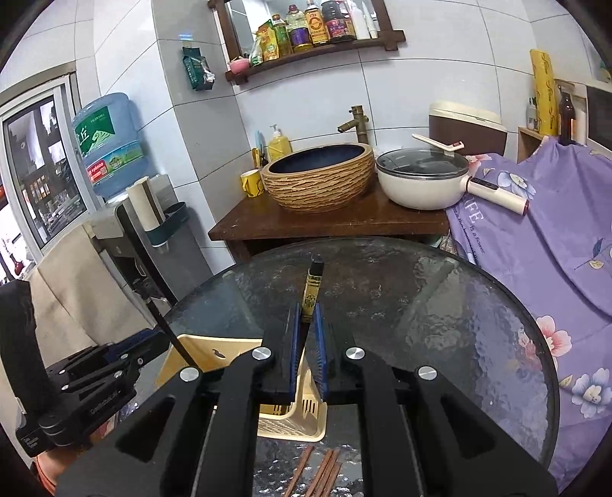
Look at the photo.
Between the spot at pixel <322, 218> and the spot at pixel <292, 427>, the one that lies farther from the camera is the spot at pixel <322, 218>.
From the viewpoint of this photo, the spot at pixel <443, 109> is 57.4 cm away.
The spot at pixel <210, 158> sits 82.6 cm from the camera.
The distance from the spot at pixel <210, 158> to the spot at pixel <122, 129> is 39.1 cm.
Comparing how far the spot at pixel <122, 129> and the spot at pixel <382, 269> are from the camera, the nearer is the spot at pixel <382, 269>.
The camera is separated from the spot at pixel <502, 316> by 27.9 cm.
